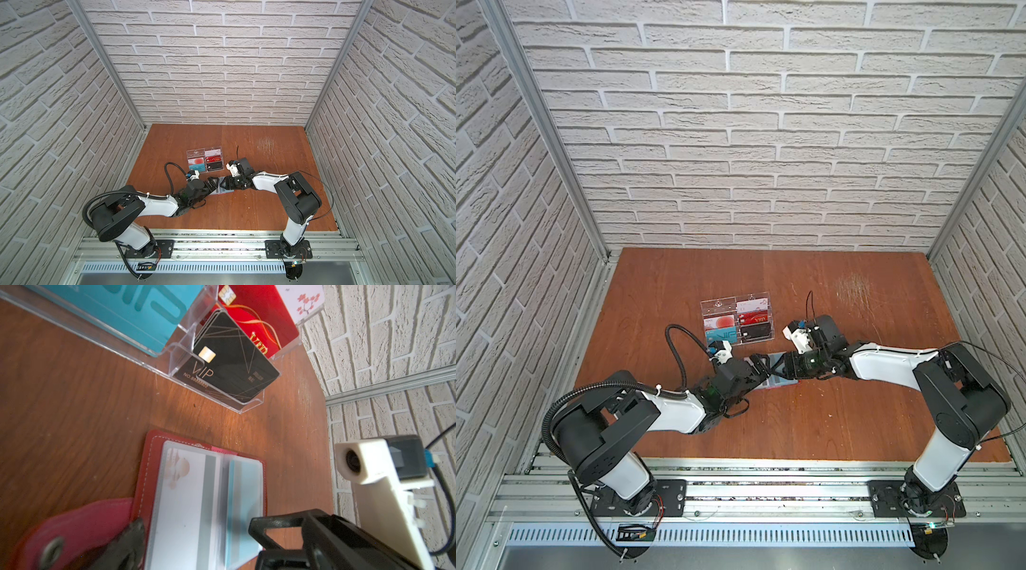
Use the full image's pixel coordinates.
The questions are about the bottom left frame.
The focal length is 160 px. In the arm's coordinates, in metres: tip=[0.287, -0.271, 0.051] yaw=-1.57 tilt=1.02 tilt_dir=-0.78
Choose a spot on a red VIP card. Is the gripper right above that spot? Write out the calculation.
Red VIP card: pixel (259, 322)
Spot straight below the gripper: (187, 515)
Error right in the picture ≈ 0.031 m
Error up in the picture ≈ 0.144 m
Picture right, in the arm's axes = (cos(yaw), sin(yaw)) = (cos(-1.57), sin(-1.57)) = (0.001, -1.000)
Picture up, in the arm's axes = (-sin(yaw), cos(yaw)) = (1.000, 0.001)
Move = error right · picture right + error up · picture up = 0.031 · (0.001, -1.000) + 0.144 · (1.000, 0.001) = (0.144, -0.031) m
Goal = tip + move = (0.287, -0.271) + (0.144, -0.031) = (0.431, -0.302) m
Length of the move = √(0.144² + (-0.031)²) = 0.147 m
Lined up (within 0.02 m)? 0.147 ≥ 0.02, so no
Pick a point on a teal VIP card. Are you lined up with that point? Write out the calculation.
Teal VIP card: pixel (123, 309)
Spot straight below the gripper: (187, 515)
Error right in the picture ≈ -0.055 m
Error up in the picture ≈ 0.113 m
Picture right, in the arm's axes = (cos(yaw), sin(yaw)) = (cos(-1.57), sin(-1.57)) = (0.001, -1.000)
Picture up, in the arm's axes = (-sin(yaw), cos(yaw)) = (1.000, 0.001)
Move = error right · picture right + error up · picture up = -0.055 · (0.001, -1.000) + 0.113 · (1.000, 0.001) = (0.113, 0.055) m
Goal = tip + move = (0.287, -0.271) + (0.113, 0.055) = (0.400, -0.216) m
Length of the move = √(0.113² + 0.055²) = 0.126 m
Lined up (within 0.02 m)? 0.126 ≥ 0.02, so no
